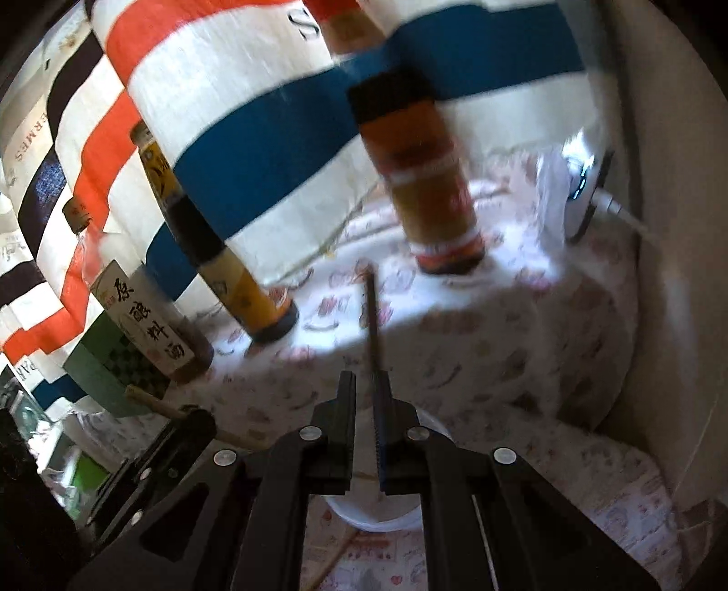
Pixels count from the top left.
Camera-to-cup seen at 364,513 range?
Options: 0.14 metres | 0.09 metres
0.14 metres
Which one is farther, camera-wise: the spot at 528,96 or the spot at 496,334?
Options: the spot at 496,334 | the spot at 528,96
the spot at 496,334
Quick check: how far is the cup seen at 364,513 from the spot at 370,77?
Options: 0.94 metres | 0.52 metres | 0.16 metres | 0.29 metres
0.29 metres
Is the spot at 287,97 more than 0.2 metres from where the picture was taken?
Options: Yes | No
No
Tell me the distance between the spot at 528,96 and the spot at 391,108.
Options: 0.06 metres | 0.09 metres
0.09 metres
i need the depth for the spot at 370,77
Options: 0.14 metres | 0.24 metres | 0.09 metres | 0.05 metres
0.14 metres
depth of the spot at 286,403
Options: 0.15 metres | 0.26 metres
0.26 metres
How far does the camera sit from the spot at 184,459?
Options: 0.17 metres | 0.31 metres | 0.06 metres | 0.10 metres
0.10 metres
